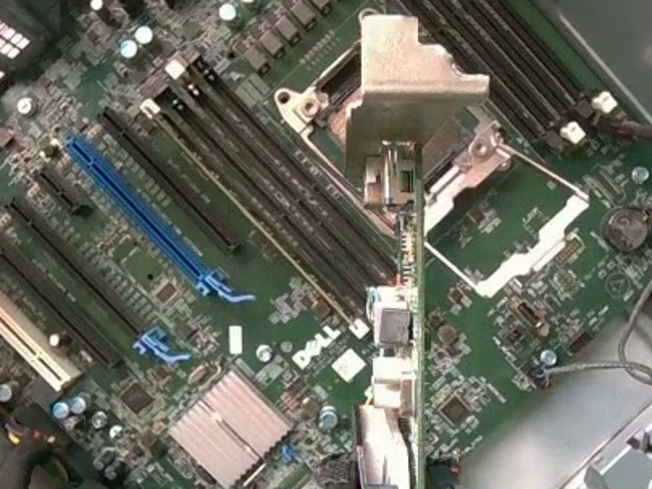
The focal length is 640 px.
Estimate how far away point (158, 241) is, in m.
0.301
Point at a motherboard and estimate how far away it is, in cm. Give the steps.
Position in the image: (150, 255)
Opposite edges: (76, 20), (507, 421)
Apparent size = sqrt((507 - 76)^2 + (421 - 20)^2) = 589 px
Real size: about 28.7 cm
Distance = focal length * real size / apparent size = 640 * 28.7 / 589 = 31.2 cm
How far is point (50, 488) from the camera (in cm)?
29.5
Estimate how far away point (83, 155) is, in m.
0.298
